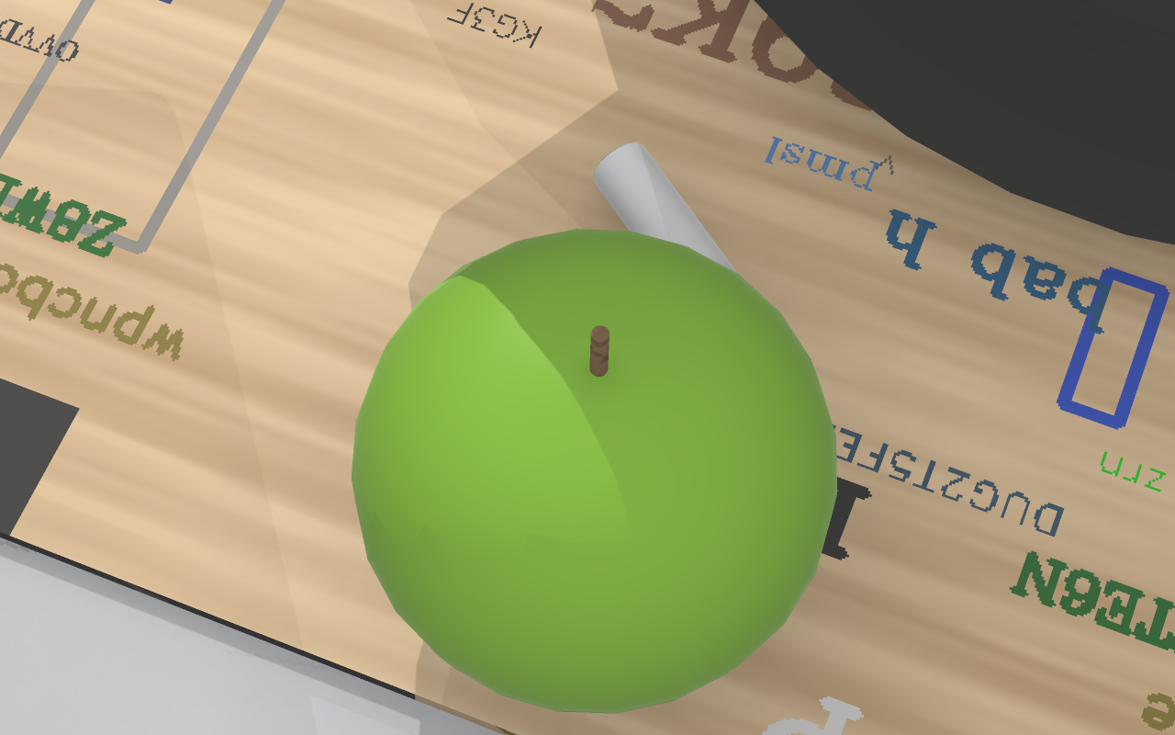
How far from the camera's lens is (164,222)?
42.5cm

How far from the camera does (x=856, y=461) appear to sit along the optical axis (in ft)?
1.335

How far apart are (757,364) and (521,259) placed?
0.037 metres

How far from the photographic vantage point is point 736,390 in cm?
34.3

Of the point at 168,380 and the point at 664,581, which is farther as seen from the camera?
the point at 168,380

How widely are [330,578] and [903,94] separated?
12.7 centimetres

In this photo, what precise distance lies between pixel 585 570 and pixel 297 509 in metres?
0.080

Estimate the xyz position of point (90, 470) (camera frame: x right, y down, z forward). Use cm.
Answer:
(-8.1, 1.7, 40.4)

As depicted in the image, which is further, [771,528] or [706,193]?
[706,193]

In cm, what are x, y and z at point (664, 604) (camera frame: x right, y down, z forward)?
(1.0, 3.2, 34.0)

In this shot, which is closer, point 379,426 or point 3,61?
point 379,426

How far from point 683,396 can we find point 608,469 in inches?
0.59

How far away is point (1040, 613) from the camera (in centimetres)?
39.5

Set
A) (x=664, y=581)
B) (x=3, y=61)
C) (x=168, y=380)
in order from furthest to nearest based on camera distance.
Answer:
(x=3, y=61) → (x=168, y=380) → (x=664, y=581)

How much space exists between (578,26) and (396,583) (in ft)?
0.433

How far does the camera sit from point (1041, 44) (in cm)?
43.3

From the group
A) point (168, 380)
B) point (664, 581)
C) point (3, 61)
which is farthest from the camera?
point (3, 61)

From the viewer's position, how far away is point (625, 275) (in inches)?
13.77

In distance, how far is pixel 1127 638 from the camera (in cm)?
39.4

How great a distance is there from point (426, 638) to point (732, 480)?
0.174 ft

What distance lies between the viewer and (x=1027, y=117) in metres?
0.423

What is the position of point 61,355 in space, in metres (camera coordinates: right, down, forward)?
(-0.087, -0.002, 0.414)

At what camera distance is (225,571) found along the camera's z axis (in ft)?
1.301
